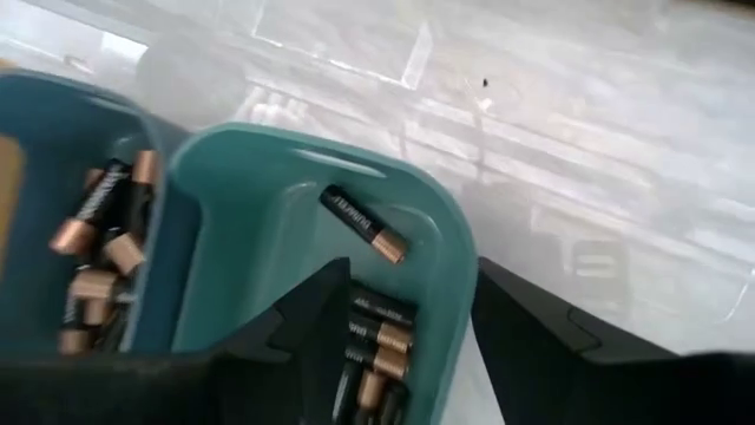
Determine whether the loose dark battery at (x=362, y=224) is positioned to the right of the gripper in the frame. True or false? false
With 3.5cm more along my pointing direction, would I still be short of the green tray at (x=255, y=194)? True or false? true
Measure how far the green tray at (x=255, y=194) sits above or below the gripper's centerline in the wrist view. 0.8cm up
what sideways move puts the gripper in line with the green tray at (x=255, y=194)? 6.0cm left
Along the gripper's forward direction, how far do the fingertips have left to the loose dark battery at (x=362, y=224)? around 4.3cm
